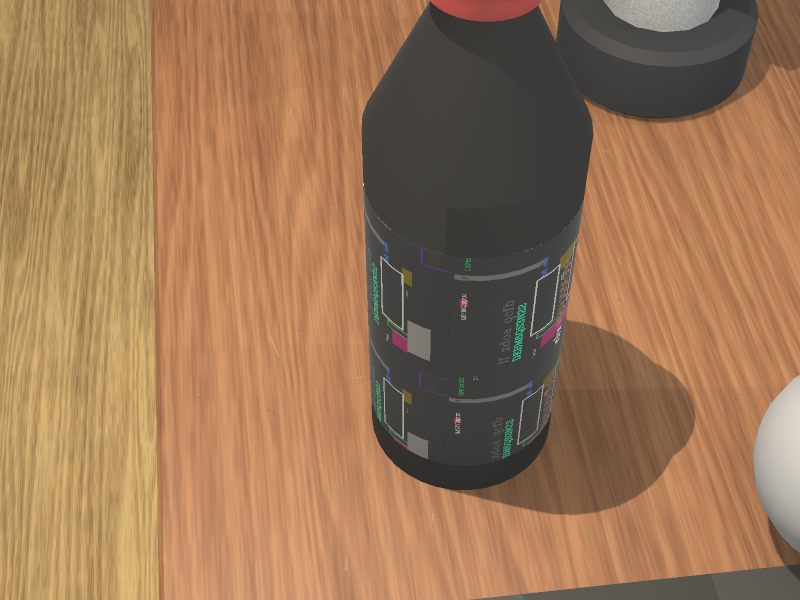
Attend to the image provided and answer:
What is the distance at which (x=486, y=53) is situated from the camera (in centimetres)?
29.7

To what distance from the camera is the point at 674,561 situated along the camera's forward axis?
1.302ft

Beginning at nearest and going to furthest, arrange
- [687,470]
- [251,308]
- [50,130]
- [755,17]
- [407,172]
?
[407,172], [687,470], [251,308], [755,17], [50,130]

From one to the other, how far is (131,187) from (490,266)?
1.524m

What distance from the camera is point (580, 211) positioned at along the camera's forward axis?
1.124 ft

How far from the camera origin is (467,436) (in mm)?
390

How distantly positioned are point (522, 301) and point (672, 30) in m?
0.217

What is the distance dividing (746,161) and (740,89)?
46 mm

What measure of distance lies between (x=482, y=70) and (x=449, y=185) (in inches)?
1.19

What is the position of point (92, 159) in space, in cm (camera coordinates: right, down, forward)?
(-44.8, -20.5, 183.0)

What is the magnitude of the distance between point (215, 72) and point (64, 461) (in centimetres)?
103.3

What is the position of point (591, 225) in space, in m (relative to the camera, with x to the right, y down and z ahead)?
(0.075, -0.029, 0.492)

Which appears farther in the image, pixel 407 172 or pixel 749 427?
pixel 749 427

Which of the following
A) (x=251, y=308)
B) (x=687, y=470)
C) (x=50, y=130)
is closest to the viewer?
(x=687, y=470)

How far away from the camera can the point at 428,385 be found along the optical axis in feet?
1.228

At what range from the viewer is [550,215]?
0.325 meters

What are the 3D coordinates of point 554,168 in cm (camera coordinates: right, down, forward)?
(3.9, -3.3, 31.6)

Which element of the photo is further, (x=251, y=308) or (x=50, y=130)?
(x=50, y=130)

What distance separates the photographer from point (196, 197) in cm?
50.3

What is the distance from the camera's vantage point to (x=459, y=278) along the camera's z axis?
33.4 cm

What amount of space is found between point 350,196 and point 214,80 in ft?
0.310

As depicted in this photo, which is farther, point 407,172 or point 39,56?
point 39,56

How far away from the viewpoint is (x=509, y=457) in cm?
40.6
